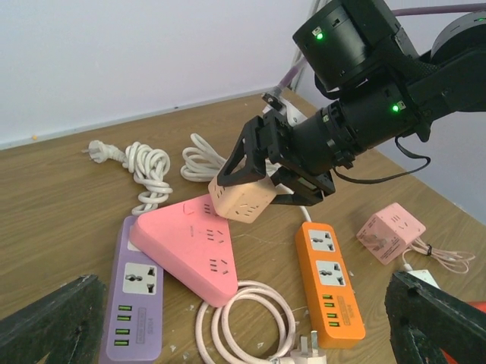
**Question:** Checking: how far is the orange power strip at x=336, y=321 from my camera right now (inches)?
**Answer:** Roughly 12.9 inches

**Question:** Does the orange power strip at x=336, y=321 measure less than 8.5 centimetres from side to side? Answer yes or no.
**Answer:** Yes

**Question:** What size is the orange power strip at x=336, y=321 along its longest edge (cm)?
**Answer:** Roughly 16.0 centimetres

